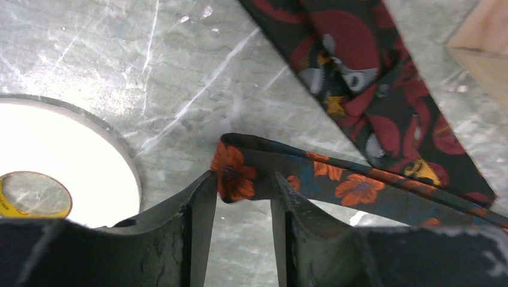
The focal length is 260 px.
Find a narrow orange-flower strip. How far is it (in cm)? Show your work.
Location: (235, 173)
Edges: (224, 144), (243, 199)
Size in the image = √((243 - 224)² + (199 - 144)²) = 58 px
True size ≈ 3.8 cm
Depth = focal length × true size / size in the image = 260 × 3.8 / 58 = 17.0 cm
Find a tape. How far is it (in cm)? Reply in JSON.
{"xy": [57, 146], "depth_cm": 14.6}
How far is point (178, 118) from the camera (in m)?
0.163
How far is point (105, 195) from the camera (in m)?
0.165
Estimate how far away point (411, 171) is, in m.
0.225
